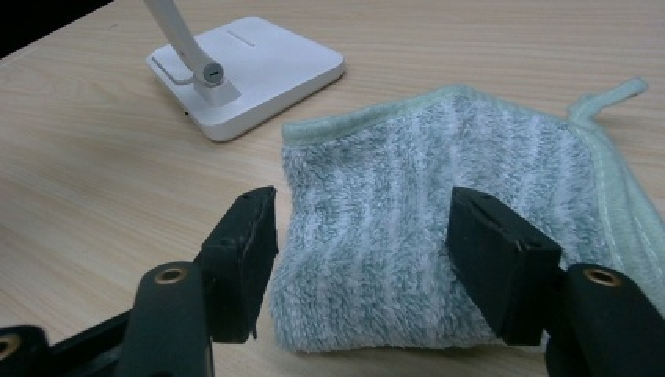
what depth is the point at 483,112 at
roughly 14.1 centimeters

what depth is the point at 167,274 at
roughly 6.5 centimeters

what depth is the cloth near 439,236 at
roughly 11.6 centimeters

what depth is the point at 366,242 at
roughly 12.7 centimeters

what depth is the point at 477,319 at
roughly 10.5 centimeters

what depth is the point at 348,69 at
roughly 27.5 centimeters

